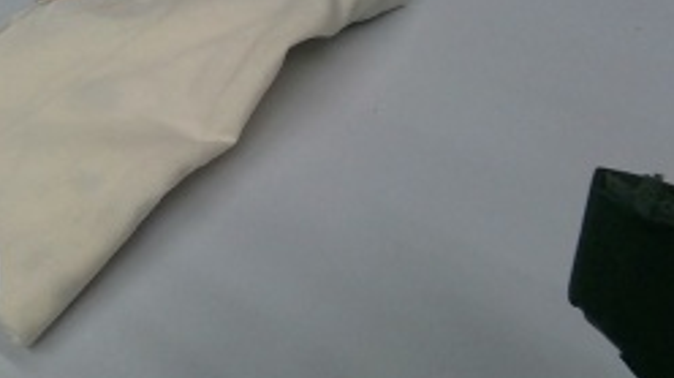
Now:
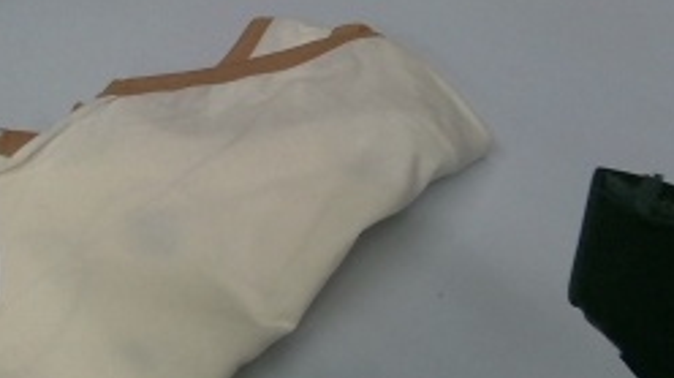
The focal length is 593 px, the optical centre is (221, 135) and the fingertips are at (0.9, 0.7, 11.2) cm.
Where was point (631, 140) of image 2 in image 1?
out of view
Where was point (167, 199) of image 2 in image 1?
[106, 68]
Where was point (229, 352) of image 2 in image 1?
[173, 163]
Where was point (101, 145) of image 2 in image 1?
[41, 36]
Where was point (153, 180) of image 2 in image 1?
[92, 55]
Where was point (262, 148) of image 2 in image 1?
[194, 13]
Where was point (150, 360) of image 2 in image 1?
[98, 184]
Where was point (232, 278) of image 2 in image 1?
[171, 115]
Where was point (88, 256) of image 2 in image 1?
[32, 121]
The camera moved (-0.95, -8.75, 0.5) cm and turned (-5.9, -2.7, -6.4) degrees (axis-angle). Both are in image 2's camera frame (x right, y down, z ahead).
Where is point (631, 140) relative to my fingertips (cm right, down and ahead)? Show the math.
Match in image 1: out of view, so can't triangulate
Depth ≈ 25.8 cm
Right of the camera ≈ 18.0 cm
Down from the camera ≈ 0.2 cm
From the fingertips = (right, down, depth) − fingertips = (18.0, 0.2, 25.8) − (0.9, 0.7, 11.2) = (17.1, -0.5, 14.6) cm
Between the fingers? no
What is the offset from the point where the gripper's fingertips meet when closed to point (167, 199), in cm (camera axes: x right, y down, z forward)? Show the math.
Match in image 1: (106, 68)
Lens distortion: small
With the camera's turn undone = (106, 68) rotated by (5.9, 2.7, 6.4) degrees = (145, -5)
Parallax in y = -5 − 199 = -204 px
Pixels from centre = -5 − 135 = -140 px
Depth = (focal length × move down − pixels from centre × move ahead) / parallax = (593 × (-8.75) − (-140) × 0.5) / (-204) = (-5188.75 − (-70)) / (-204) = -5118.75 / (-204) = 25.1 cm
Right of the camera = (x − centre x) × depth / focal length = (167 − 221) × 25.1 / 593 = -2.3 cm
Down from the camera = (y − centre y) × depth / focal length = (199 − 135) × 25.1 / 593 = 2.7 cm
From the fingertips = (right, down, depth) − fingertips = (-2.3, 2.7, 25.1) − (0.9, 0.7, 11.2) = (-3.2, 2.0, 13.9) cm
Between the fingers? no
